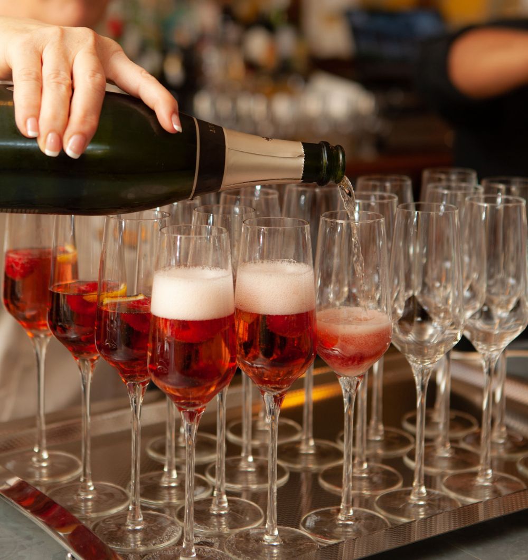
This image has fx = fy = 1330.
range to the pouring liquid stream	37.8 in
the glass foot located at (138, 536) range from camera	37.7 in
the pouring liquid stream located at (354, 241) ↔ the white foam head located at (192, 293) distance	5.7 in
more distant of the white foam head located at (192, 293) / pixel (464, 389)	pixel (464, 389)
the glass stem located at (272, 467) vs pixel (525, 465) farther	pixel (525, 465)
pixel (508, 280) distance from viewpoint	42.4 in
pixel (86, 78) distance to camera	35.7 in
